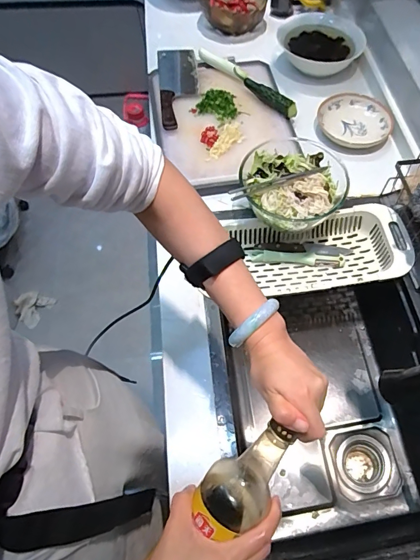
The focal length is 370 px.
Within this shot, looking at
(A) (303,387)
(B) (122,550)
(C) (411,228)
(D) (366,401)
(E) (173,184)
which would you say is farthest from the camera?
(D) (366,401)

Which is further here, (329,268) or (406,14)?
(406,14)

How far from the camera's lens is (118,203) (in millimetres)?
360

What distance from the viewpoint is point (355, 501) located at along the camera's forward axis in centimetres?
68.6

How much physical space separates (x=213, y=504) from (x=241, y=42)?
119.6 cm

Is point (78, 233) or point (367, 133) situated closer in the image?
point (367, 133)

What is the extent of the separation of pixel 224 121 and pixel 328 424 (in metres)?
0.743

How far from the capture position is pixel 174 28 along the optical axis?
121.6cm

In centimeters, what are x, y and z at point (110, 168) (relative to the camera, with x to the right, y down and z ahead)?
(-7.7, -8.8, 32.0)

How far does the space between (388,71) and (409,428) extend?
88.2 centimetres

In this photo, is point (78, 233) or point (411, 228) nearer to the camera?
point (411, 228)

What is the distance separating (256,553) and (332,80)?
1094 millimetres

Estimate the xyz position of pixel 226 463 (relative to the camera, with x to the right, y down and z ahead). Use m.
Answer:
(0.020, 0.202, 0.393)

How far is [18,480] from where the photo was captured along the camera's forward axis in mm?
353

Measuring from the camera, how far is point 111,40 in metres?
1.478

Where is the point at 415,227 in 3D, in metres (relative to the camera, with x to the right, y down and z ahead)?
(0.412, -0.104, 0.693)

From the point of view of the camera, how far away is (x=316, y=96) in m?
0.979

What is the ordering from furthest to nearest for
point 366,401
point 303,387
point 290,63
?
point 290,63, point 366,401, point 303,387

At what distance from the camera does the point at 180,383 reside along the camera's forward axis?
0.617 meters

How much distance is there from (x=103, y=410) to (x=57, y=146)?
306mm

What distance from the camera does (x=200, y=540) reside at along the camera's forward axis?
33.6 centimetres

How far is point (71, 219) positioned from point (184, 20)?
85.0cm

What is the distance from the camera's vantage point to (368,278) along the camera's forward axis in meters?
0.725
